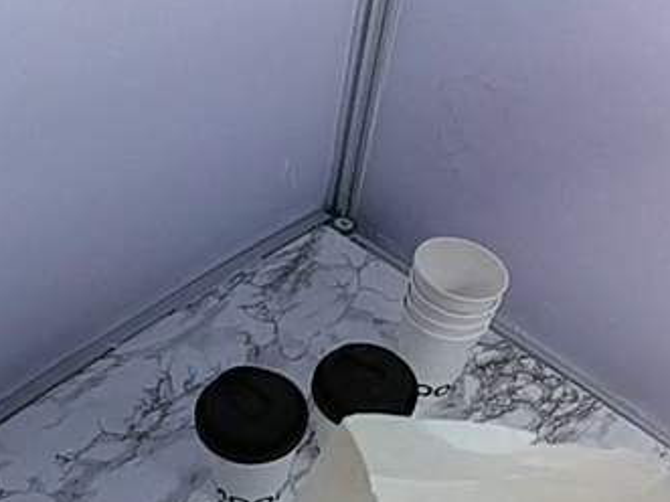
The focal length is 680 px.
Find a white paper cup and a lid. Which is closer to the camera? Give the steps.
White paper cup: pixel (456, 272), depth ≈ 63.5 cm
Lid: pixel (249, 415), depth ≈ 51.5 cm
Comparison: 51.5 < 63.5
Closer: lid
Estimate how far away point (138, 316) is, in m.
0.726
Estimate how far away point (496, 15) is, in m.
0.681
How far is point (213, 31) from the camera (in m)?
0.598
